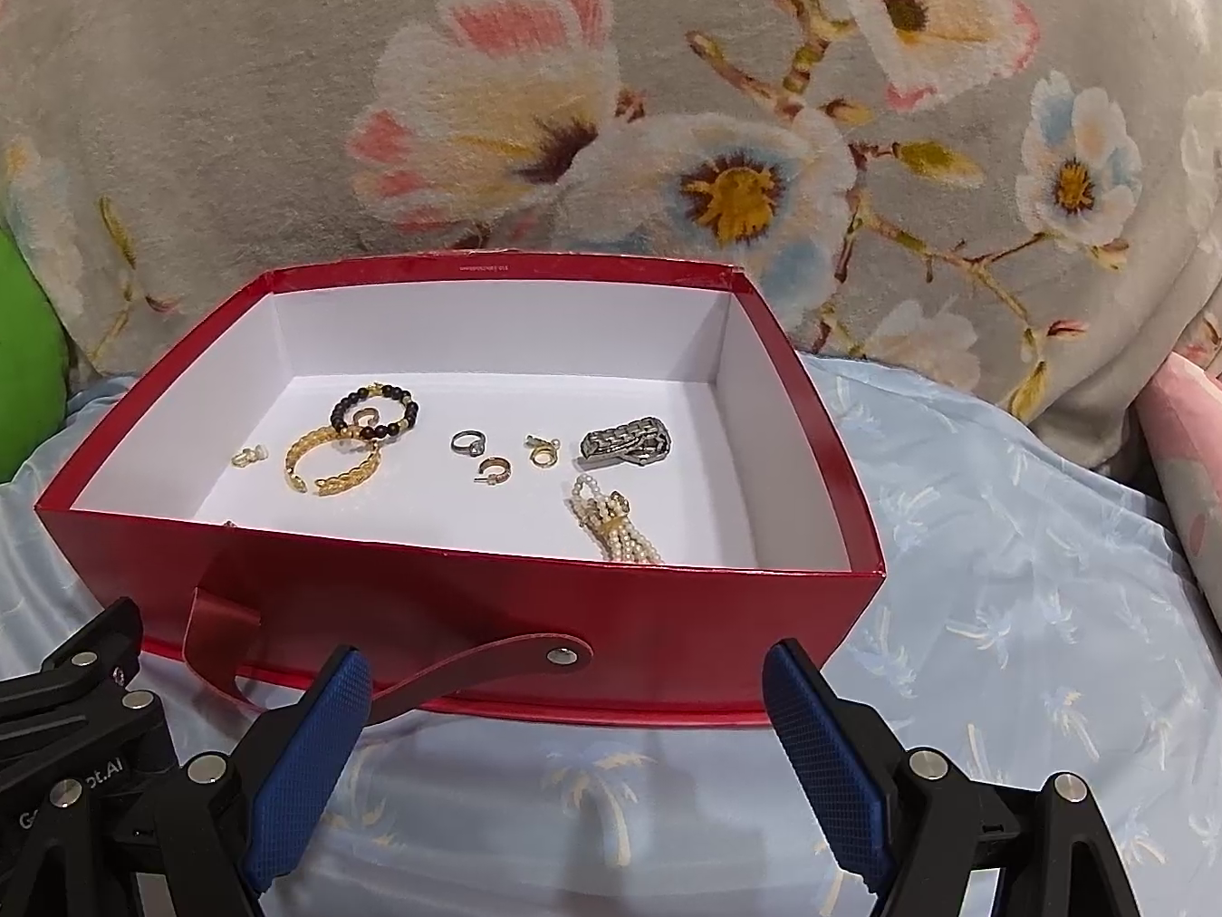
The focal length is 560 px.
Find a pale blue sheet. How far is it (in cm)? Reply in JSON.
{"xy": [974, 621], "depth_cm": 26.1}
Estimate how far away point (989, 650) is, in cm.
24.4
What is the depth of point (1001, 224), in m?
0.304
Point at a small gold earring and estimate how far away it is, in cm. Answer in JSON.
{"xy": [249, 458], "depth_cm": 31.7}
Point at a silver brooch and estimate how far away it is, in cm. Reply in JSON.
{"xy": [625, 446], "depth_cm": 31.2}
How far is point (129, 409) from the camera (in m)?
0.222
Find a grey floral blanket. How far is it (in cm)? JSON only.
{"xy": [566, 77], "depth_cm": 27.5}
